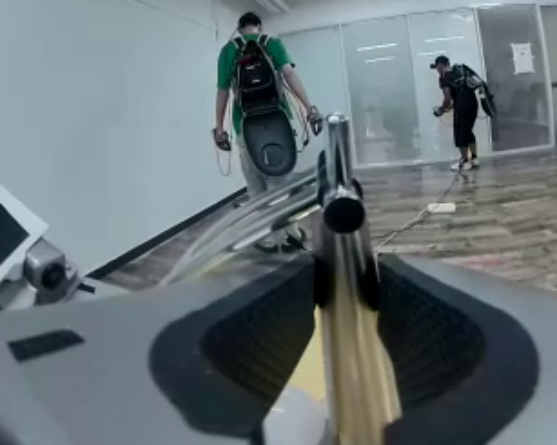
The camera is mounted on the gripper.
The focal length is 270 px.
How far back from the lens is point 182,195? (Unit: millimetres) 2893 millimetres.
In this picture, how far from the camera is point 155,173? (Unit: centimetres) 254.4 centimetres.
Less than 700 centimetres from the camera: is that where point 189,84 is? Yep.
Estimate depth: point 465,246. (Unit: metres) 1.620 metres.
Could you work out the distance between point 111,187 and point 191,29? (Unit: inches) 76.3 inches.
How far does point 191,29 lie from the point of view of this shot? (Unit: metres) 2.613 metres.
